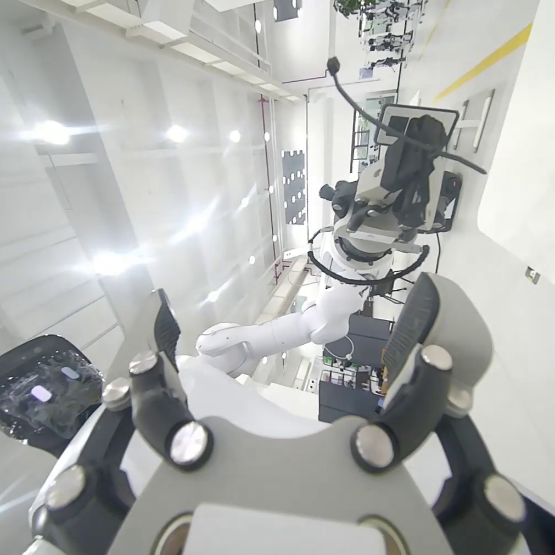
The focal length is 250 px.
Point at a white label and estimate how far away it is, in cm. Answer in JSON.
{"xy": [229, 542], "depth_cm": 5.0}
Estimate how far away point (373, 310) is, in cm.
630.7
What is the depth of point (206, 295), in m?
5.742
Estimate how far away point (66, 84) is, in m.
3.080
